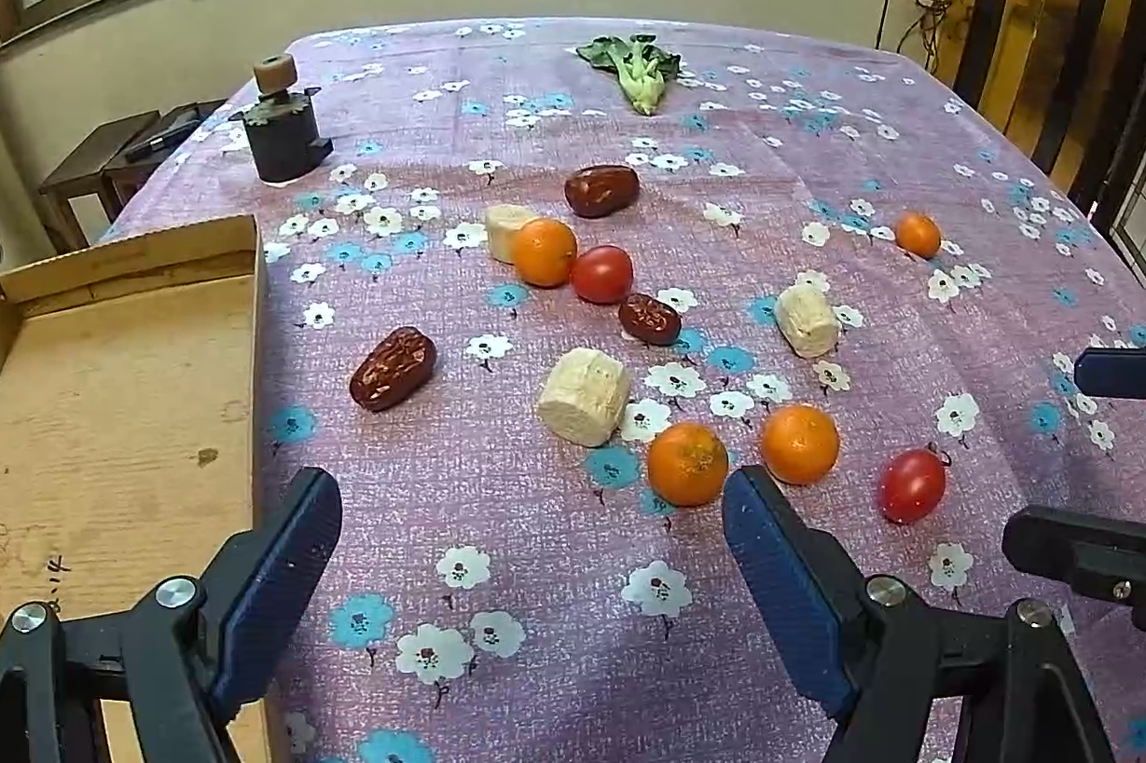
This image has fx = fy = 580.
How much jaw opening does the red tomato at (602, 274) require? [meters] Somewhere near 0.032 m.
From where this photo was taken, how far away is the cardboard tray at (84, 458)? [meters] It's roughly 0.215 m from the lens.
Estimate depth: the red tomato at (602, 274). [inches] Somewhere near 11.4 in.
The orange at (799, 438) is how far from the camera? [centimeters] Looks like 21.0 cm.
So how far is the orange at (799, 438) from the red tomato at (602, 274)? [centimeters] Roughly 12.9 cm.
